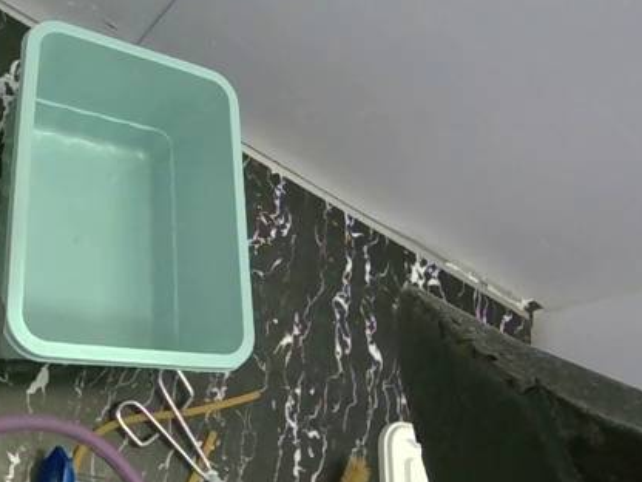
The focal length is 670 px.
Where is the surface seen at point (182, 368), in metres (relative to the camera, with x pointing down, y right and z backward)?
(0.101, -0.110, -0.523)

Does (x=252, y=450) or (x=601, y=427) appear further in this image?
(x=252, y=450)

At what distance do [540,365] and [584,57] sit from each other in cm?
68.7

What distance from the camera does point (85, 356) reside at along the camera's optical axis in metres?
0.465

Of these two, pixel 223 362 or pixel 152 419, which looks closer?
pixel 223 362

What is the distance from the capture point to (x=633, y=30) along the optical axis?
0.688 metres

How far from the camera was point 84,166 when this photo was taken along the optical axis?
2.200 feet

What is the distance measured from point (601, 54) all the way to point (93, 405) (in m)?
0.607

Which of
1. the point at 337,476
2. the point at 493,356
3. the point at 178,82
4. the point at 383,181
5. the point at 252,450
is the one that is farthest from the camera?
the point at 383,181

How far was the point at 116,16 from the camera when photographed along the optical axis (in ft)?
2.311

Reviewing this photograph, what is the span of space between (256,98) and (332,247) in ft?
0.727

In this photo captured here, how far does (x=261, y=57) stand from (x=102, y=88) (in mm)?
199

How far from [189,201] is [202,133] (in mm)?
70

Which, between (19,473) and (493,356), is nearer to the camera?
(493,356)

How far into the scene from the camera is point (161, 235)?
2.262ft

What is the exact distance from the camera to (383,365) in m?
0.880

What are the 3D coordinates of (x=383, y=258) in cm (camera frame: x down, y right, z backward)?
(2.4, 8.1, -94.8)

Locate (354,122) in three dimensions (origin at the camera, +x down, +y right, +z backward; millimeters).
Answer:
(-143, 37, -824)

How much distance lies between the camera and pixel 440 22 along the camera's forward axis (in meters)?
0.692

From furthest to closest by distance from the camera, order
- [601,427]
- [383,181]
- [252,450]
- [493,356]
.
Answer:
[383,181], [252,450], [493,356], [601,427]

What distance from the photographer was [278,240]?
829 mm

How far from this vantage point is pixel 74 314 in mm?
615

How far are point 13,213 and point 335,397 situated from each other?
468mm
